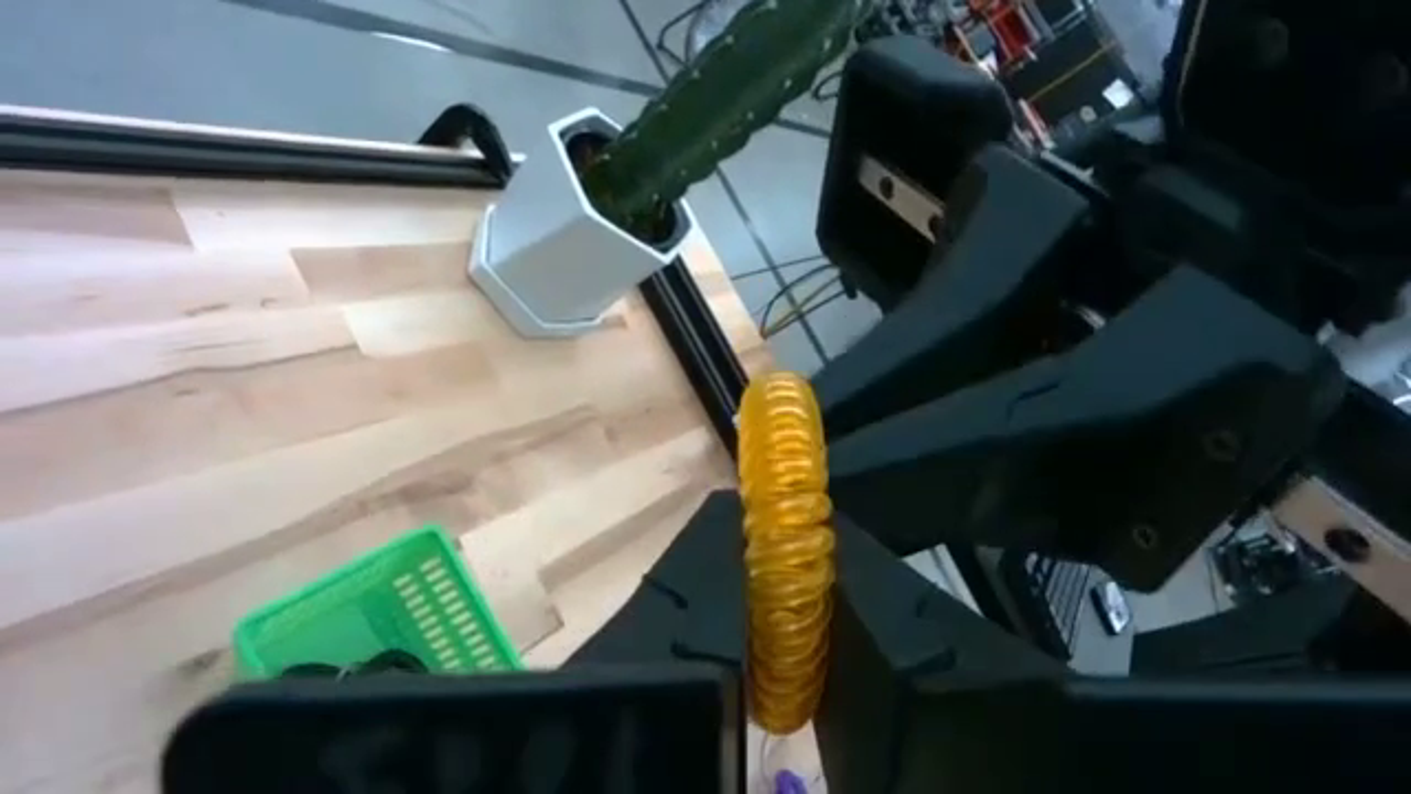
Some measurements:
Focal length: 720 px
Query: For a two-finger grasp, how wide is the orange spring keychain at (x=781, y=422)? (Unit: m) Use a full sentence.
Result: The span of the orange spring keychain at (x=781, y=422) from edge to edge is 0.010 m.
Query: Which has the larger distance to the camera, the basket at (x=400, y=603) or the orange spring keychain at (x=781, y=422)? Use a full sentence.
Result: Ranking the basket at (x=400, y=603) and the orange spring keychain at (x=781, y=422) by depth, the farther comes out as the basket.
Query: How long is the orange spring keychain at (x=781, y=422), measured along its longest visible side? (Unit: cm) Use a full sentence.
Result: End to end, the orange spring keychain at (x=781, y=422) spans about 4.5 cm.
